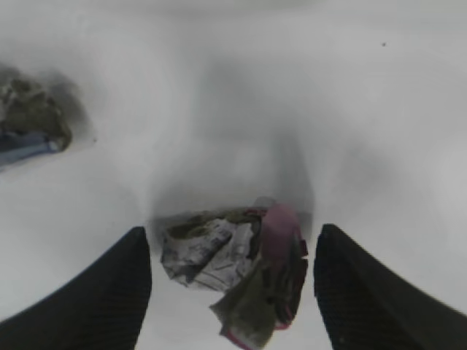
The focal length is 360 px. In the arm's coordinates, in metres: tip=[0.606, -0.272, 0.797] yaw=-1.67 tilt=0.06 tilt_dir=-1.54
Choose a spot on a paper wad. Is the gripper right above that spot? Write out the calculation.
Paper wad: at (231, 273)
Where the gripper would land: (231, 236)
Error right in the image ~ 0.000 m
Error up in the image ~ -0.011 m
Image right, in the arm's axes = (cos(yaw), sin(yaw)) = (cos(-1.67), sin(-1.67)) = (-0.099, -0.995)
Image up, in the arm's axes = (-sin(yaw), cos(yaw)) = (0.995, -0.099)
Move = error right * image right + error up * image up = 0.000 * (-0.099, -0.995) + (-0.011) * (0.995, -0.099) = (-0.011, 0.001) m
New position = tip + move = (0.606, -0.272) + (-0.011, 0.001) = (0.595, -0.271) m
Length of the move = sqrt((-0.011)**2 + 0.001**2) = 0.011 m
Lined up (within 0.02 m)? 0.011 < 0.02, so yes
